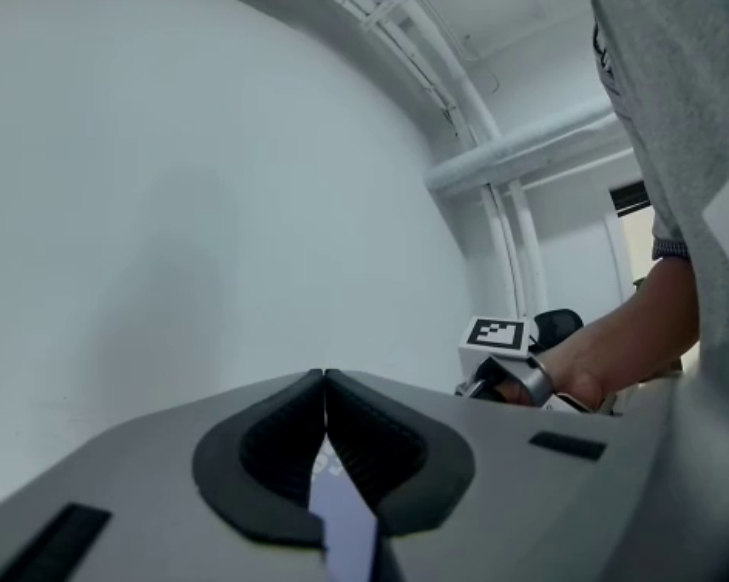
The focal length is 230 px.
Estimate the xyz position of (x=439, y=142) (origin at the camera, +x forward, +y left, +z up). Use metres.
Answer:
(1.761, -0.691, 1.238)

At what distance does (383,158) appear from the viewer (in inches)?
42.98

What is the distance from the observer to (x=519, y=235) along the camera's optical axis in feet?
4.936

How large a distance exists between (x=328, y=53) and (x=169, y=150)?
1.206m

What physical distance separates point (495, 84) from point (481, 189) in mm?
1029

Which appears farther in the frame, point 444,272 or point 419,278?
point 444,272

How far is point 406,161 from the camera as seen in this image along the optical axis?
1288 mm

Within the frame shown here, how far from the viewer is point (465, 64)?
4.965ft

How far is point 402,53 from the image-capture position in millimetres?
1067

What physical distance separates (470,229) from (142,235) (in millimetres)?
2002

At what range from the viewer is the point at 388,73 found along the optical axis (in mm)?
1472

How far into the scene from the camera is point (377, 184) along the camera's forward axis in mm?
1005

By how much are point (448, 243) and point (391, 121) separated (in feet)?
2.889

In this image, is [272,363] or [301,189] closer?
[272,363]

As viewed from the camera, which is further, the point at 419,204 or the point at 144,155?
the point at 419,204

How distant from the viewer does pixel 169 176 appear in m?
0.355

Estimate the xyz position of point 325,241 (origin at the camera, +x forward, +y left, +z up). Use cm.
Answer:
(71.0, 12.1, 15.5)

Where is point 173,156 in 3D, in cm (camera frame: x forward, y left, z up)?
(36.2, 42.6, 30.0)

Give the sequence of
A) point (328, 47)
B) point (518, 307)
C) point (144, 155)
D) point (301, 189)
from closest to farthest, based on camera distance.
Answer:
point (144, 155) → point (301, 189) → point (328, 47) → point (518, 307)

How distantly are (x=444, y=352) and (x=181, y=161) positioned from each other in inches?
53.63

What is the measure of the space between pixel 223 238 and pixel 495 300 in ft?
5.991

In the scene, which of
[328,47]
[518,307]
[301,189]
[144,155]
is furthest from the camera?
[518,307]

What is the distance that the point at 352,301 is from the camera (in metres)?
0.765
